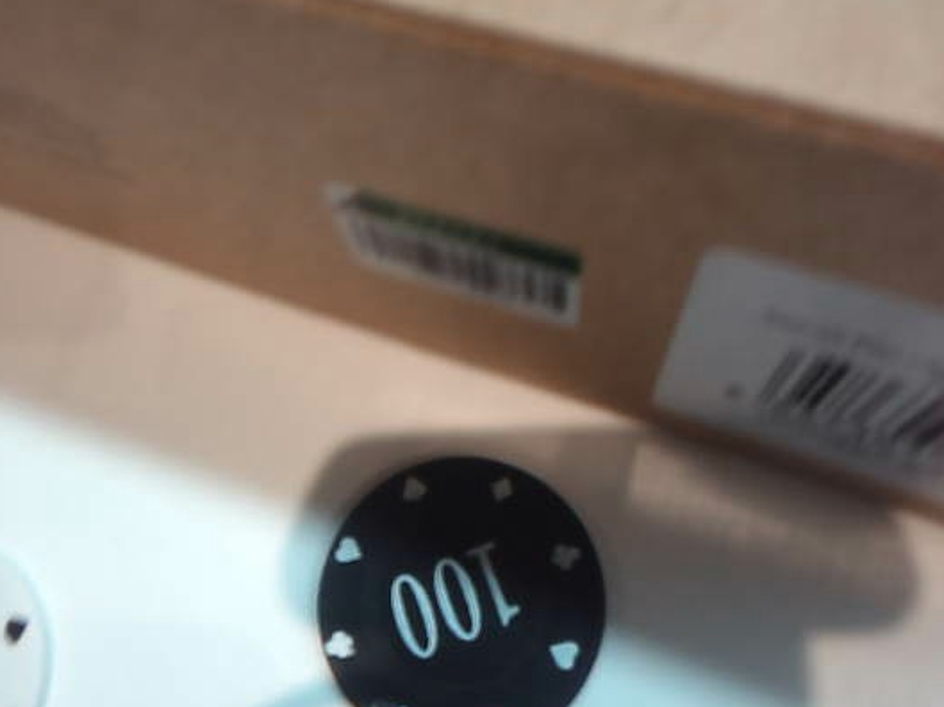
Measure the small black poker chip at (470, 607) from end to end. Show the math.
Real span ≈ 3.8 cm
Opposite edges: (345, 523), (583, 684)
Apparent span = √((583 − 345)² + (684 − 523)²) = 287 px
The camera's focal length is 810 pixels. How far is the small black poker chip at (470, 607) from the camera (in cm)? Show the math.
Depth = focal length × real span / apparent span = 810 × 3.8 / 287 = 10.7 cm
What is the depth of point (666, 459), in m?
0.11
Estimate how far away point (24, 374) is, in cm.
12.6
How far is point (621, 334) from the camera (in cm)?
8.7
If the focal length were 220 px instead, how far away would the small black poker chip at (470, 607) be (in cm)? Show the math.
Depth = focal length × real span / apparent span = 220 × 3.8 / 287 = 2.9 cm
